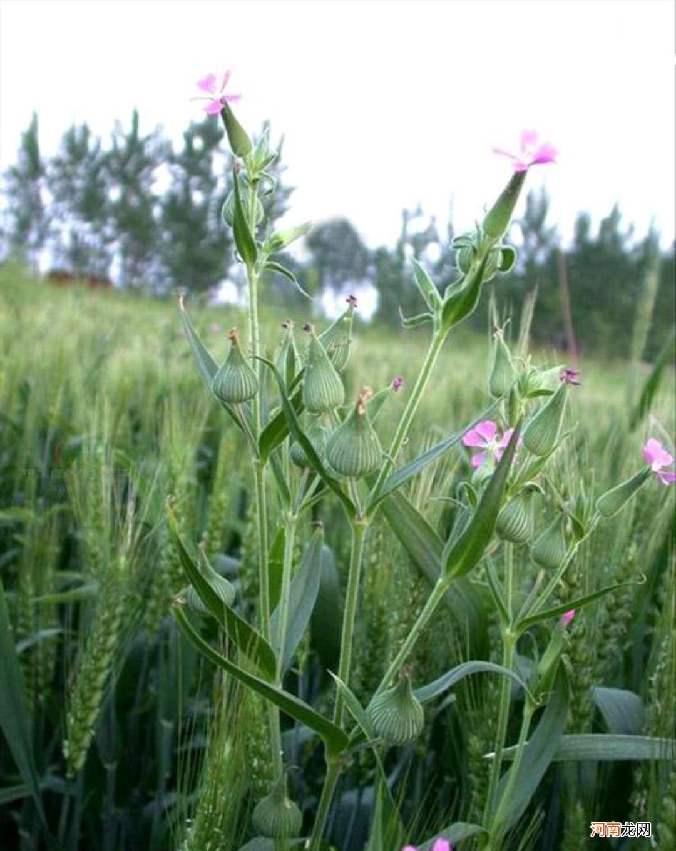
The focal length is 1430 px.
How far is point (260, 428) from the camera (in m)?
0.438
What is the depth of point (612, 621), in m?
0.530
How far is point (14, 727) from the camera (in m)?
0.498
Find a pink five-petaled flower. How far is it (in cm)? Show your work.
Location: (529, 152)
Edges: (494, 152), (555, 150)
Apparent size = √((555 − 494)² + (152 − 150)²) = 61 px
Real size ≈ 1.7 cm
Depth = focal length × real size ÷ apparent size = 1430 × 1.7 ÷ 61 = 39.9 cm
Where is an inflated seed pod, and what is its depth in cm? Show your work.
Location: (355, 442)
Edges: (351, 477), (364, 387)
Apparent size = √((364 − 351)² + (477 − 387)²) = 91 px
Real size ≈ 2.5 cm
Depth = focal length × real size ÷ apparent size = 1430 × 2.5 ÷ 91 = 39.3 cm
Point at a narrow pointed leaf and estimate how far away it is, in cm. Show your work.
Location: (267, 689)
Edges: (174, 612), (345, 746)
Apparent size = √((345 − 174)² + (746 − 612)²) = 217 px
Real size ≈ 6.0 cm
Depth = focal length × real size ÷ apparent size = 1430 × 6.0 ÷ 217 = 39.5 cm
